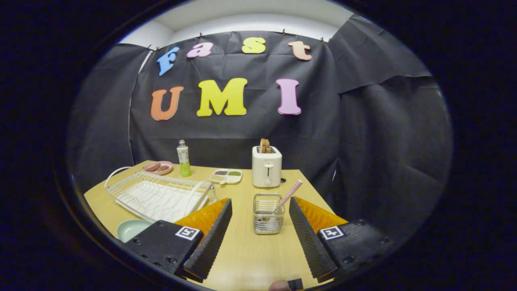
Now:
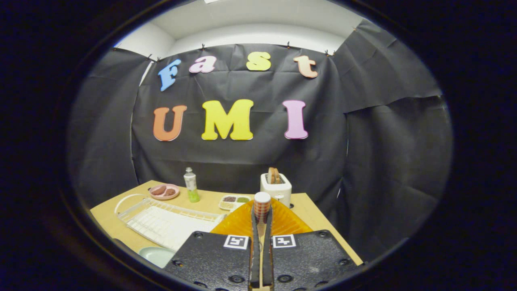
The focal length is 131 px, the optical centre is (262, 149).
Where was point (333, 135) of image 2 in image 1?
[328, 113]
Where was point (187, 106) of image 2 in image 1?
[184, 87]
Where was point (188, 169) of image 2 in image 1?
[181, 141]
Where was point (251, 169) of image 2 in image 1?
[244, 144]
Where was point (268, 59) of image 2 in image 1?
[263, 43]
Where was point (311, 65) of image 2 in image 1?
[305, 49]
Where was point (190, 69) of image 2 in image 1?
[188, 54]
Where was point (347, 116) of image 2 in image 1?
[342, 96]
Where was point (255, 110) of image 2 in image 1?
[248, 87]
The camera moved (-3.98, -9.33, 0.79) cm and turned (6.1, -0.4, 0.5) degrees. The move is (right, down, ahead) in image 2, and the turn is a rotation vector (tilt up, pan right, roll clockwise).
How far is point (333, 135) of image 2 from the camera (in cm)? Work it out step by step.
In image 1: (328, 113)
Lens distortion: too large to triangulate
Estimated depth ≈ 83.5 cm
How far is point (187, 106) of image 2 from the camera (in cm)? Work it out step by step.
In image 1: (184, 87)
Lens distortion: too large to triangulate
Estimated depth ≈ 77.1 cm
